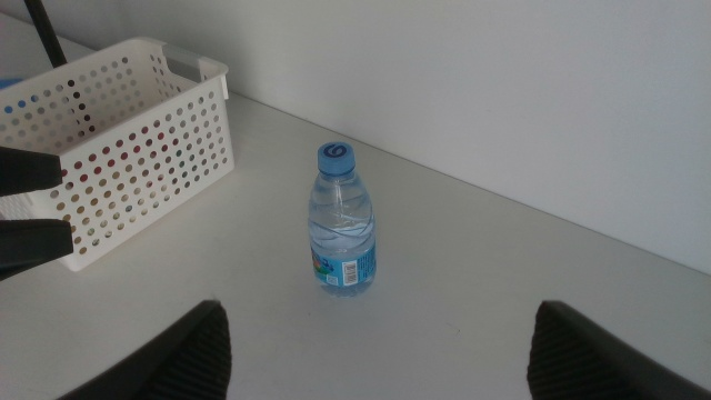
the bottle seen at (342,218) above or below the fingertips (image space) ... above
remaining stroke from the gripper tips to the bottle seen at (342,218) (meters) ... 0.309
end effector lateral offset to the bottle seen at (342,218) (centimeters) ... left by 1.9
